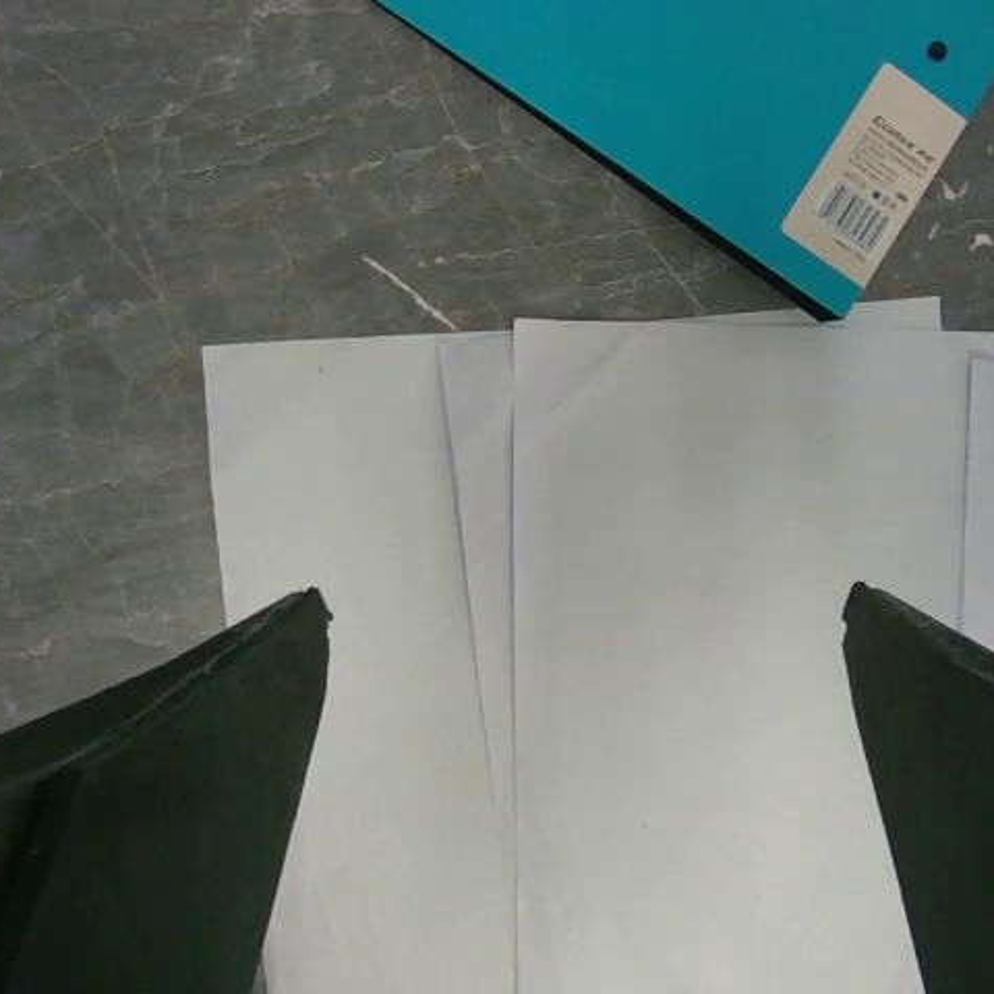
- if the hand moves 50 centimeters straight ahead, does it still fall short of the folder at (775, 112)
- No.
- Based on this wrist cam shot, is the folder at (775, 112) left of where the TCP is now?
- No.
